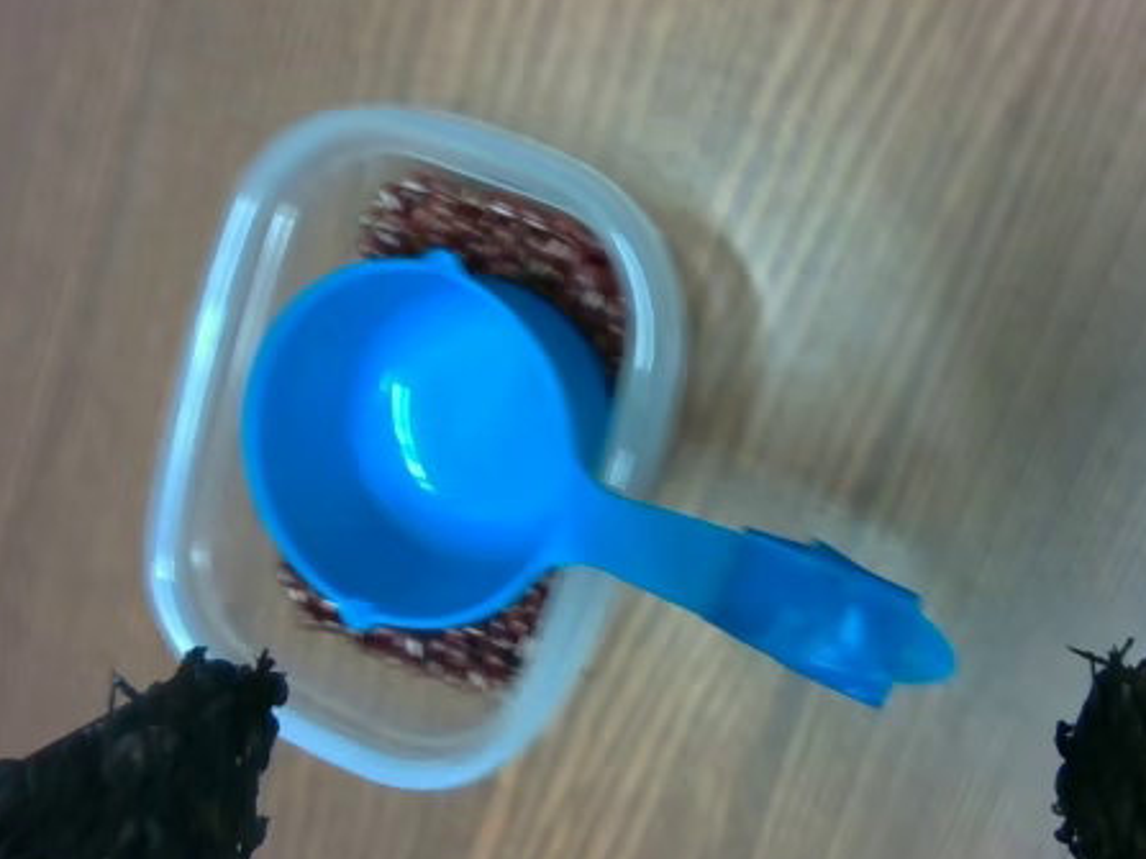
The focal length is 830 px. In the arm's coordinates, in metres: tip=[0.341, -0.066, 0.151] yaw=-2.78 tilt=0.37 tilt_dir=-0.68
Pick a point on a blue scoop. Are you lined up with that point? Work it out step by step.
Blue scoop: at (426, 391)
Going straight down, the gripper lands at: (751, 537)
Gap right in the picture ≈ -0.097 m
Gap up in the picture ≈ 0.023 m
Picture right, in the arm's axes = (cos(yaw), sin(yaw)) = (cos(-2.78), sin(-2.78)) = (-0.935, -0.354)
Picture up, in the arm's axes = (-sin(yaw), cos(yaw)) = (0.354, -0.935)
Move = gap right * picture right + gap up * picture up = -0.097 * (-0.935, -0.354) + 0.023 * (0.354, -0.935) = (0.099, 0.013) m
New position = tip + move = (0.341, -0.066) + (0.099, 0.013) = (0.440, -0.053) m
Distance to move = sqrt(0.099^2 + 0.013^2) = 0.100 m
Lined up (within 0.02 m)? 0.100 >= 0.02, so no
